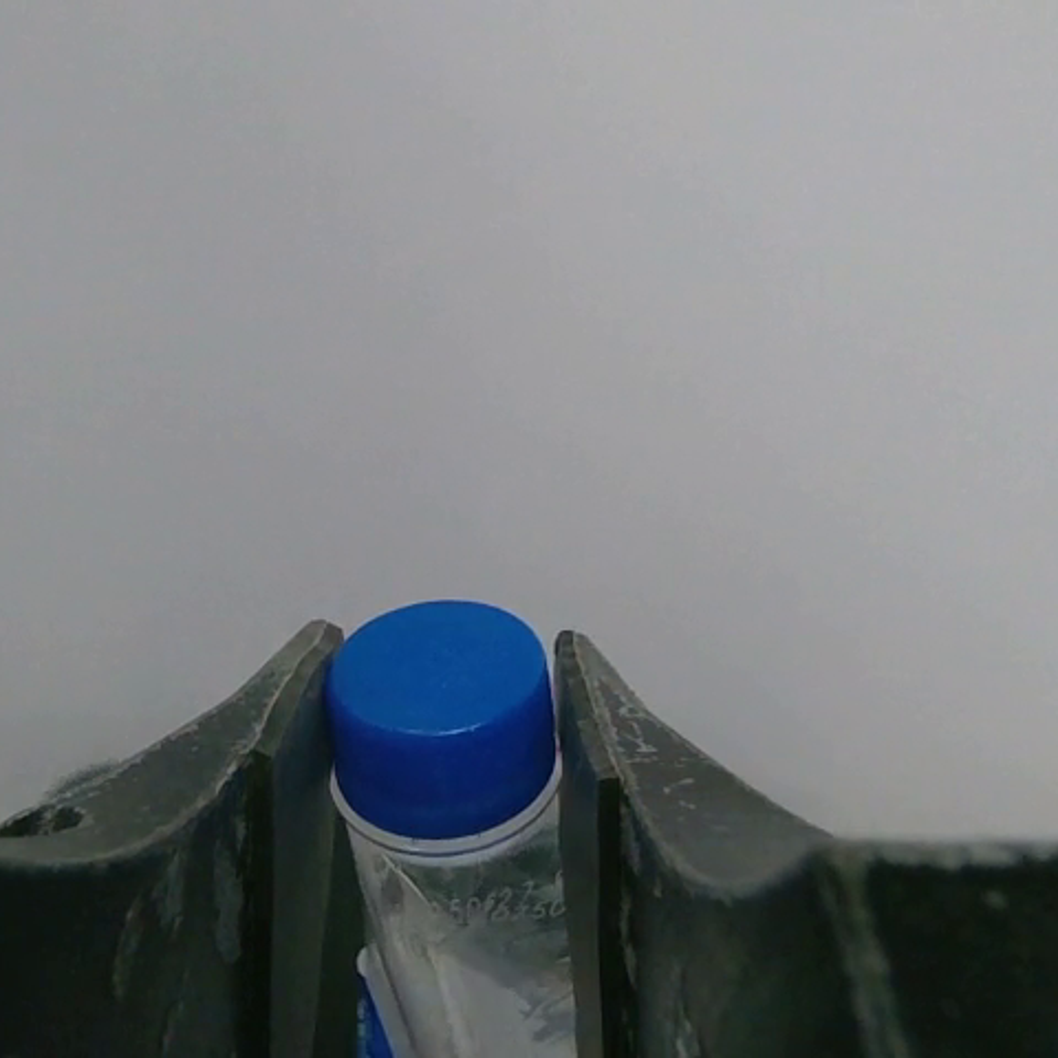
Input: what depth is the blue cap seen at [441, 721] at
Answer in millimeters. Digits only.
Output: 115
Input: In this image, is the blue cap seen at [441, 721] narrower than 12 millimetres?
Output: no
